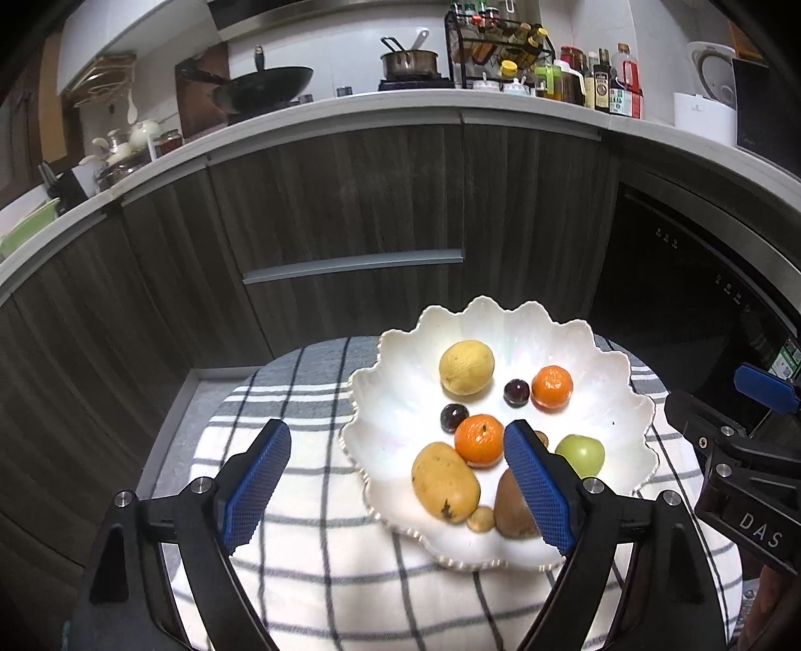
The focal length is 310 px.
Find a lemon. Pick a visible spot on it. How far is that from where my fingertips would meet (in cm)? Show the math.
Where the fingertips would meet: at (396, 421), depth ≈ 13.1 cm
Lemon: at (467, 367), depth ≈ 29.0 cm
Ahead = object depth - fingertip depth = 29.0 - 13.1 = 15.9 cm
Right of the fingertips ≈ 6.7 cm
Down from the fingertips ≈ -0.9 cm
Total distance = sqrt(ahead^2 + right^2 + down^2) = sqrt(15.9^2 + 6.7^2 + (-0.9)^2) = 17.3 cm
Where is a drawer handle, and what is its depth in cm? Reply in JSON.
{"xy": [352, 265], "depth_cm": 74.6}
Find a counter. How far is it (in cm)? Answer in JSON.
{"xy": [351, 107], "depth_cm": 48.3}
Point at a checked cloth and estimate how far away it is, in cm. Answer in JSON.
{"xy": [310, 480], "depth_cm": 26.8}
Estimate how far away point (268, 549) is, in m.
0.212
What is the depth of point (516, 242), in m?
0.706
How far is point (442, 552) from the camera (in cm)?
16.2
